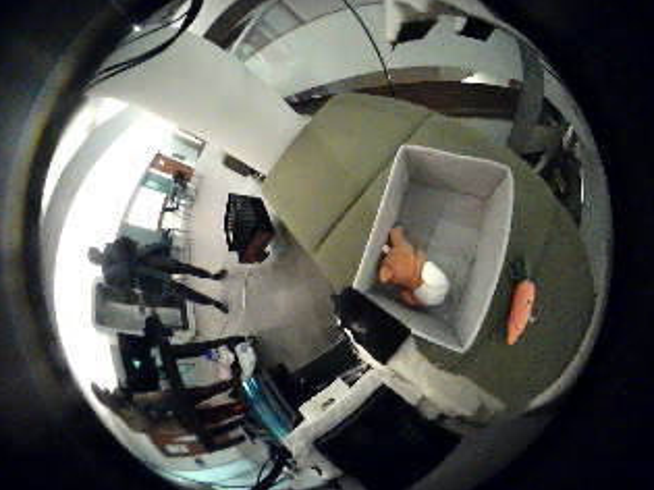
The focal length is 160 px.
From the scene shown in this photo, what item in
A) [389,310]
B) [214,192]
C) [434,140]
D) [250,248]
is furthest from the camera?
[214,192]

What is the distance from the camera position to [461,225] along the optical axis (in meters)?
0.31

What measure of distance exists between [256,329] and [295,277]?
72.8 centimetres

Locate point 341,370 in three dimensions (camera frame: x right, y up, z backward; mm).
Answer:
(59, -513, -528)

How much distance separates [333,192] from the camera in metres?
0.56

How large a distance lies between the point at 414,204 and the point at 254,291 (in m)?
1.50

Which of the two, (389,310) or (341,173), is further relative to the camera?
(341,173)

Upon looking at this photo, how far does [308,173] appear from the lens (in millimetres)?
644

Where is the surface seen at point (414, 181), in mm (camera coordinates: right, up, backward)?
(243, 176, -380)

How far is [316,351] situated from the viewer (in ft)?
3.20

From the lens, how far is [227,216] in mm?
1078

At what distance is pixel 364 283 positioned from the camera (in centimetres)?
32.2

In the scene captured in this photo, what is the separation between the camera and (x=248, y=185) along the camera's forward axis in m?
1.88

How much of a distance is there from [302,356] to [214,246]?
207.1cm

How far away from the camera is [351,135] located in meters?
0.56

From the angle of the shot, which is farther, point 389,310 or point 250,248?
point 250,248

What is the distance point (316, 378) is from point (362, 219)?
2.336 ft

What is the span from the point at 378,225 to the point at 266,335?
1.43 metres

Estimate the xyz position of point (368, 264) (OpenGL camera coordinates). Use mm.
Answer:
(84, -40, -307)

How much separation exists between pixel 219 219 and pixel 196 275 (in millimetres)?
1111

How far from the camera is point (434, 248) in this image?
343mm

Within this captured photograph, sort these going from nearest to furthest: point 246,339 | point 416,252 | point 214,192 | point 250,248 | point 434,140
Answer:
point 416,252 < point 434,140 < point 250,248 < point 246,339 < point 214,192

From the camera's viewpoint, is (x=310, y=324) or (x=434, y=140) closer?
(x=434, y=140)
